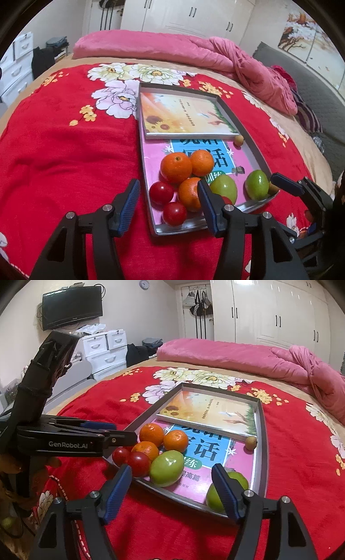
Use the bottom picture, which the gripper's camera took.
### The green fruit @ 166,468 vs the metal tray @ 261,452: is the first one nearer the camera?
yes

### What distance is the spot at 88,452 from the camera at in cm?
9.7 centimetres

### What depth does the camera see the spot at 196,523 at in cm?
12.6 centimetres

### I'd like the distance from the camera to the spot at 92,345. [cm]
107.4 centimetres

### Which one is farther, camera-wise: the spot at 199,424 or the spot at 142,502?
the spot at 199,424

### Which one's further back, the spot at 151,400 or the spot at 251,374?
the spot at 251,374

